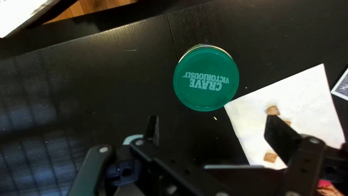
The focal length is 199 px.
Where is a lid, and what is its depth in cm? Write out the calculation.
Location: (206, 78)
Edges: (191, 108), (221, 48)
Span in the image = √((221 − 191)² + (108 − 48)²) = 67 px
Actual span ≈ 9.0 cm
Distance = focal length × actual span / span in the image = 199 × 9.0 / 67 = 26.7 cm
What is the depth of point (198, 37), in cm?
32.2
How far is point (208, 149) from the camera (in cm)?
38.8
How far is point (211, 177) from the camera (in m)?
0.078
